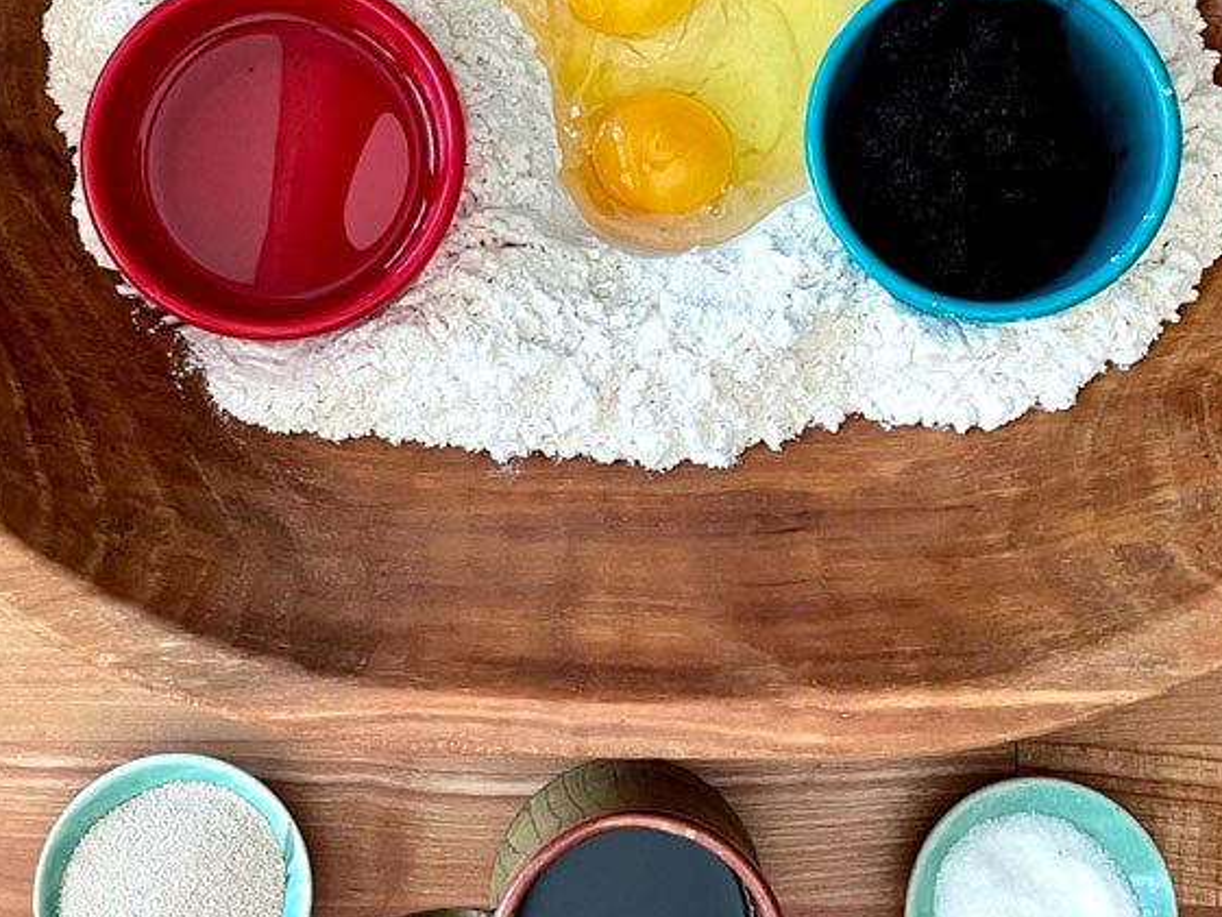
Could you work out the distance between the red ceramic bowl at pixel (271,153) and the teal ceramic bowl at pixel (1101,79)? Roughly is fine.
Answer: 9in
